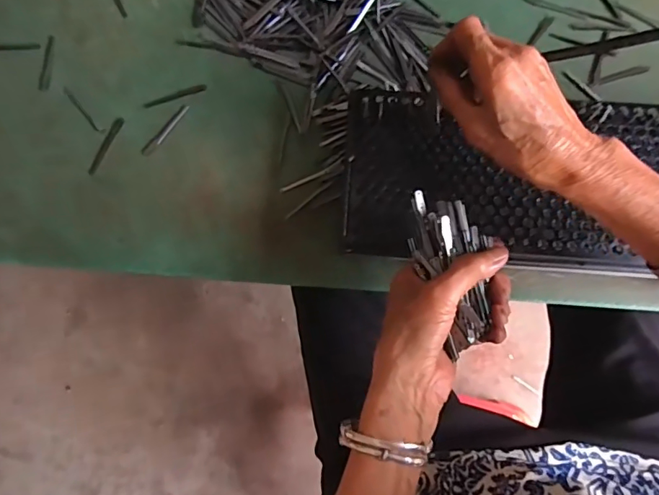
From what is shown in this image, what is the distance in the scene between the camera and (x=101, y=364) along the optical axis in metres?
1.004

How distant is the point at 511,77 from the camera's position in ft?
0.996

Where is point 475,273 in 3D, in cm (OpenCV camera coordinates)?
(9.8, 1.8, 32.3)

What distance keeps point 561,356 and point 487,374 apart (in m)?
0.462

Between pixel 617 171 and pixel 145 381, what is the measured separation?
95.9 centimetres

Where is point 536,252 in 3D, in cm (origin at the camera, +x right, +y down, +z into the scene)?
(17.4, 0.4, 40.3)

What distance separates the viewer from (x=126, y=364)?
1.009 metres

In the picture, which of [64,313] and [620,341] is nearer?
[620,341]

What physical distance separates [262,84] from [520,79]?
28.0 centimetres

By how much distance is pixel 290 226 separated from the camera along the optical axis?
1.522ft

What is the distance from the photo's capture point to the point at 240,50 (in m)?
0.505

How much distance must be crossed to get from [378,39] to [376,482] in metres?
0.419

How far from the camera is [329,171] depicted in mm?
474

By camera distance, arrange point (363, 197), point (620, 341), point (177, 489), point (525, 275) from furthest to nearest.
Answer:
point (177, 489)
point (620, 341)
point (525, 275)
point (363, 197)

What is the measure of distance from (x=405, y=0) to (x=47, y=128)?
15.87 inches

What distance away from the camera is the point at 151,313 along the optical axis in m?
1.033

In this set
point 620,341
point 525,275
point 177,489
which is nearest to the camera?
point 525,275

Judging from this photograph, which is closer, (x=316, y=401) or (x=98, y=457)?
(x=316, y=401)

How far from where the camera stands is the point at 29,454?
0.961 meters

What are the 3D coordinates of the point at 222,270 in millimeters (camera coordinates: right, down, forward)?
(-102, 22, 458)

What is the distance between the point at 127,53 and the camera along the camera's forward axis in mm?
510

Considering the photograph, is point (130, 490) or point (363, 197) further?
point (130, 490)

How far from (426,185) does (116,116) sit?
1.068ft
